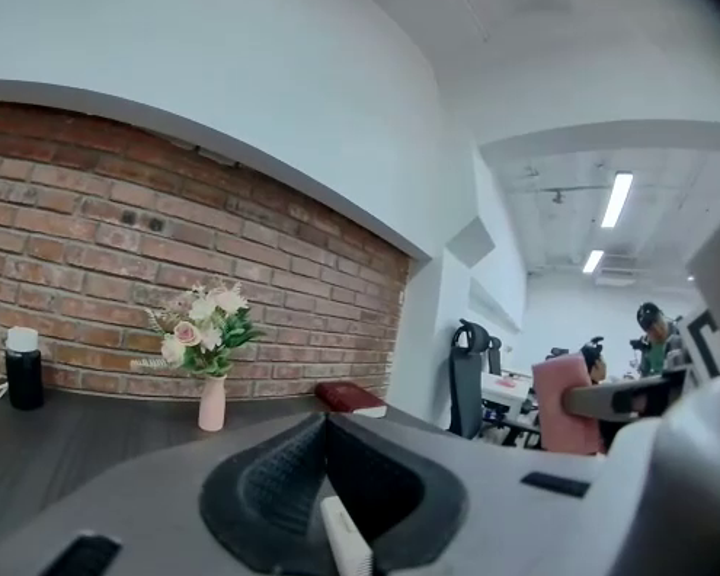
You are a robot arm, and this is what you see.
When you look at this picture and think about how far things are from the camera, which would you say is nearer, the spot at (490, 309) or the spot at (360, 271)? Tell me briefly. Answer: The spot at (360, 271) is closer to the camera.
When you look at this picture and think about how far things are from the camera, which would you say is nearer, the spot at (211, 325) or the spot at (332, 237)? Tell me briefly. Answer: The spot at (211, 325) is closer to the camera.
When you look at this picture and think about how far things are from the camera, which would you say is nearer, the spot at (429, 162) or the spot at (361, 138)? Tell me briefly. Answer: The spot at (361, 138) is closer to the camera.
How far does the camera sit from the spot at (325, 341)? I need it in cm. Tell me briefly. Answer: Estimated at 77.5 cm.
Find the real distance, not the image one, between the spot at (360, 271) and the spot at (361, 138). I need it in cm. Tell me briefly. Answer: I'd say 50.1 cm.
